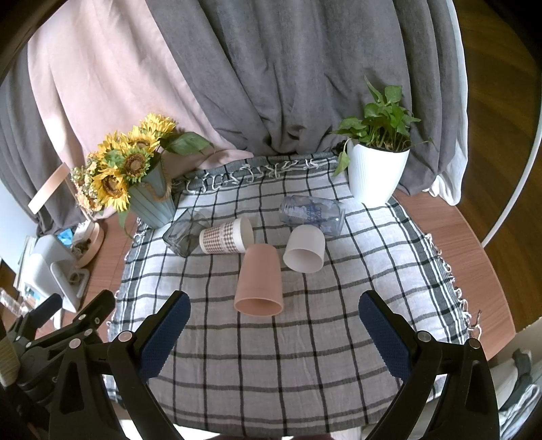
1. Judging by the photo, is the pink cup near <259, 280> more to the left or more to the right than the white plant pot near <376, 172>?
left
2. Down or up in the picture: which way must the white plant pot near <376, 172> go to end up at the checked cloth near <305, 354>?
down
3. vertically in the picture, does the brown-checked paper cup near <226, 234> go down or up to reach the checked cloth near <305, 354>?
down
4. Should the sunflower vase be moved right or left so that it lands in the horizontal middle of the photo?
right
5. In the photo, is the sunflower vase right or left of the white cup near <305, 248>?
left
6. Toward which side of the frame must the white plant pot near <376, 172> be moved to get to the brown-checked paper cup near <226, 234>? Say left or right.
left
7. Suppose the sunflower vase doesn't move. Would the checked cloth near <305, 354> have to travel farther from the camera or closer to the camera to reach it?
farther
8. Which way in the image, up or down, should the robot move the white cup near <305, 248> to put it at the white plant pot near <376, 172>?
up
